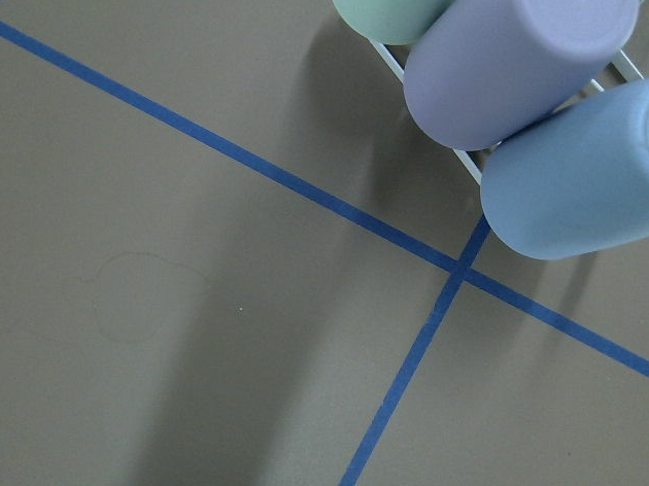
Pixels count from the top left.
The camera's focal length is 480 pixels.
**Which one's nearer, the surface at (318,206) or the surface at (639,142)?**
The surface at (639,142).

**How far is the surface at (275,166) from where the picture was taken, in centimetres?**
~34.1 cm.

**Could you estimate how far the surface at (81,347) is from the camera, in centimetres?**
~34.4 cm.

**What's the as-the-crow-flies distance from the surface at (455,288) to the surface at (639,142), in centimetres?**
~16.8 cm.

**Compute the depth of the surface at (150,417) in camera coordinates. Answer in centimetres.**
~34.1 cm.

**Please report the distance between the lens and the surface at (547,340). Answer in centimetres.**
~33.1 cm.

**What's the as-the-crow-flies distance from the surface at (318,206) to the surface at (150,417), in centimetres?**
~19.3 cm.

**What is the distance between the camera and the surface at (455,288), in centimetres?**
~33.4 cm.

